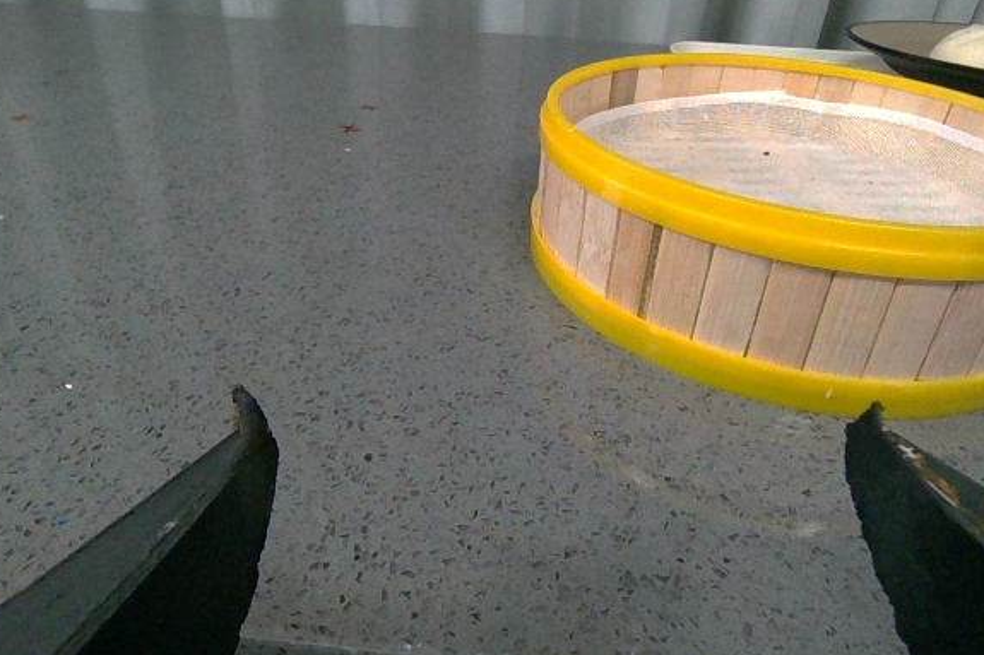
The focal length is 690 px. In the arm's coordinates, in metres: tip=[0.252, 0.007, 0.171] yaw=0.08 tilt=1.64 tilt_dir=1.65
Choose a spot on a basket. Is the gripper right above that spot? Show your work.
Basket: pixel (815, 310)
Going straight down, the gripper lands: below the image
Gap right in the image ≈ 0.090 m
Gap up in the image ≈ 0.101 m
Image right, in the arm's axes = (cos(yaw), sin(yaw)) = (cos(0.08), sin(0.08)) = (0.997, 0.080)
Image up, in the arm's axes = (-sin(yaw), cos(yaw)) = (-0.080, 0.997)
Move = gap right × image right + gap up × image up = 0.090 × (0.997, 0.080) + 0.101 × (-0.080, 0.997) = (0.082, 0.108) m
Goal = tip + move = (0.252, 0.007) + (0.082, 0.108) = (0.334, 0.115) m
Length of the move = √(0.082² + 0.108²) = 0.136 m
Lined up (within 0.02 m)? 0.136 ≥ 0.02, so no
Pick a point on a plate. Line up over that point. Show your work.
Plate: pixel (967, 79)
Going straight down, the gripper lands: below the image
Gap right in the image ≈ 0.244 m
Gap up in the image ≈ 0.290 m
Image right, in the arm's axes = (cos(yaw), sin(yaw)) = (cos(0.08), sin(0.08)) = (0.997, 0.080)
Image up, in the arm's axes = (-sin(yaw), cos(yaw)) = (-0.080, 0.997)
Move = gap right × image right + gap up × image up = 0.244 × (0.997, 0.080) + 0.290 × (-0.080, 0.997) = (0.220, 0.309) m
Goal = tip + move = (0.252, 0.007) + (0.220, 0.309) = (0.472, 0.316) m
Length of the move = √(0.220² + 0.309²) = 0.379 m
Lined up before the move (within 0.02 m)? 0.379 ≥ 0.02, so no
